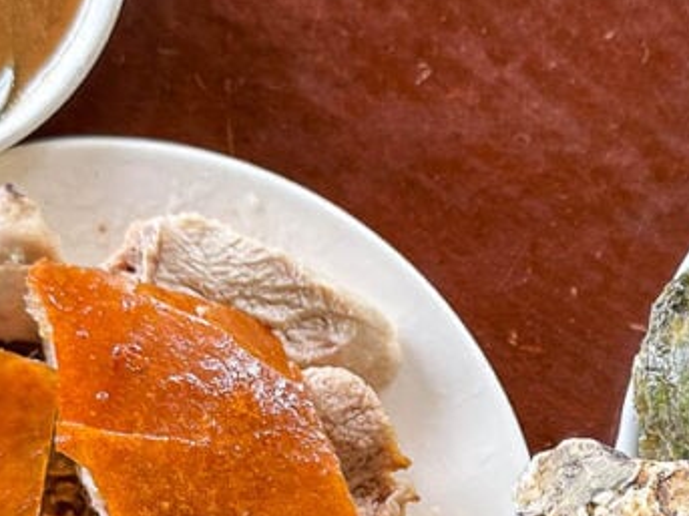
| distance from the lechon meat seen at (264, 292) to pixel (448, 247) (centimetres) | 6.1 |
| the lechon meat seen at (264, 292) camera depth (centimetres) | 47.1 |
| range to pixel (115, 227) (centimetres) | 48.7 |
| pixel (448, 247) depth value (centimetres) | 51.8 |
| pixel (422, 362) camera distance (centimetres) | 48.5 |
| range to pixel (430, 382) (centimetres) | 48.6 |
